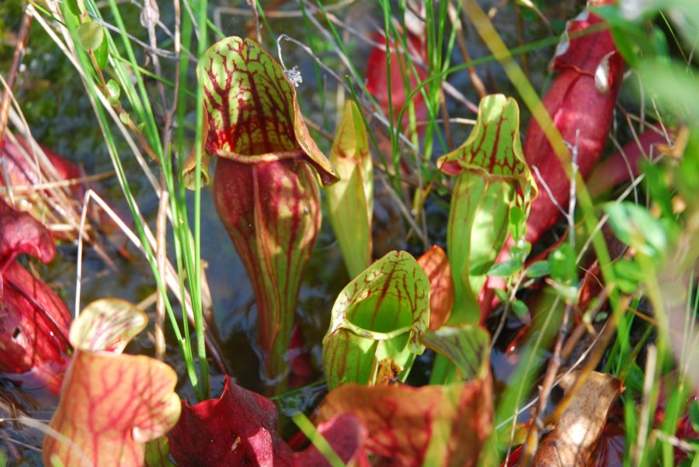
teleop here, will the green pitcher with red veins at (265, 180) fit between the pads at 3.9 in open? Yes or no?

yes

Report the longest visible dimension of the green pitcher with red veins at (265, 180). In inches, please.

6

